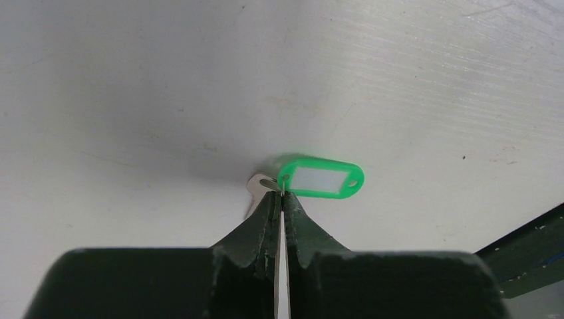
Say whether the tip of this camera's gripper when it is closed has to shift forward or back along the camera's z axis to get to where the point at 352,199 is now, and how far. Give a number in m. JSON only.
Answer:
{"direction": "forward", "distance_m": 0.024}

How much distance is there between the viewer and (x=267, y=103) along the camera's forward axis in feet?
0.39

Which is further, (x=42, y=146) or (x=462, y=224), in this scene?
(x=462, y=224)

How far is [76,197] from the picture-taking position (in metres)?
0.16

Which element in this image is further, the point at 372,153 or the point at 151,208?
the point at 151,208

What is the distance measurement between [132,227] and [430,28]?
0.20 m

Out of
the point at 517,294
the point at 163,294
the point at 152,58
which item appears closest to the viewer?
the point at 163,294

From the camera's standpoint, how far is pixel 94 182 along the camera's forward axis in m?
0.15

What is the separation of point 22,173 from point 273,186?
0.419 ft

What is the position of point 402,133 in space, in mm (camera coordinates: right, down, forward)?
(54, -14, 135)

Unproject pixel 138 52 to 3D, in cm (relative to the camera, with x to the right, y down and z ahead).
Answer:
(-5.2, -3.8, 10.0)

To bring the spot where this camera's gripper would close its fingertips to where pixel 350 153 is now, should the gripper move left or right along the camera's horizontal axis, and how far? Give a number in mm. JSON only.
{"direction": "right", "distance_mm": 33}

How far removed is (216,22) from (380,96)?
69mm

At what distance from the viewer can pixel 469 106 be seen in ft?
0.41

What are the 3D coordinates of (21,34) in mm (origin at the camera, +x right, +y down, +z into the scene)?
(-87, -42, 94)

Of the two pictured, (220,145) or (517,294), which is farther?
(517,294)

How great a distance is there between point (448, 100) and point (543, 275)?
0.959 feet

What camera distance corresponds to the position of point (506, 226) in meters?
0.21

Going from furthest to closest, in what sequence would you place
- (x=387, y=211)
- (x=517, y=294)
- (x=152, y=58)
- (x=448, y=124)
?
1. (x=517, y=294)
2. (x=387, y=211)
3. (x=448, y=124)
4. (x=152, y=58)

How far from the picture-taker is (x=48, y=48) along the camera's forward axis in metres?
0.10

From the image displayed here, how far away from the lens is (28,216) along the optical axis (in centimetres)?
17.5

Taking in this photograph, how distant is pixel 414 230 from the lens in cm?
20.7

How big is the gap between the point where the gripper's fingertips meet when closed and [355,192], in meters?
0.04

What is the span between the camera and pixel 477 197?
0.18 metres

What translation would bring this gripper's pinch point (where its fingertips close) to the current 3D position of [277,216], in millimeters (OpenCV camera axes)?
(-2, 2, -41)

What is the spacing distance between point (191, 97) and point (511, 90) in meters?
0.13

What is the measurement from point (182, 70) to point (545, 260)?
0.34 metres
